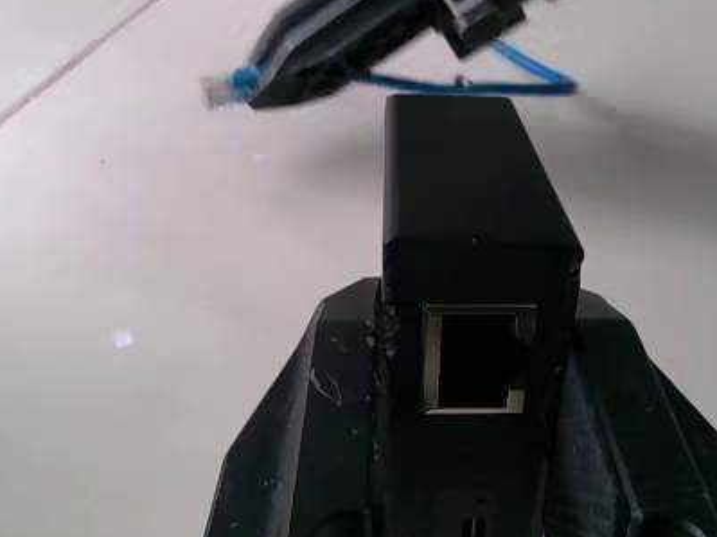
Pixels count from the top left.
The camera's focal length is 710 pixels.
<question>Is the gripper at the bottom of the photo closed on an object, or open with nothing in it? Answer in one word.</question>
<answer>Closed</answer>
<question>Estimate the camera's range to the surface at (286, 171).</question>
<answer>26.2 cm</answer>
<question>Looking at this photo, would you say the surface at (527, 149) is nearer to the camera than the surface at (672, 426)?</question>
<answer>No</answer>
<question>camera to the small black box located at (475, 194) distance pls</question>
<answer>8.1 cm</answer>
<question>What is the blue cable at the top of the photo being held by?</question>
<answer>Another black gripper</answer>
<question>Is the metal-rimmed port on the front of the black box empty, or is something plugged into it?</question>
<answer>The port is empty.</answer>
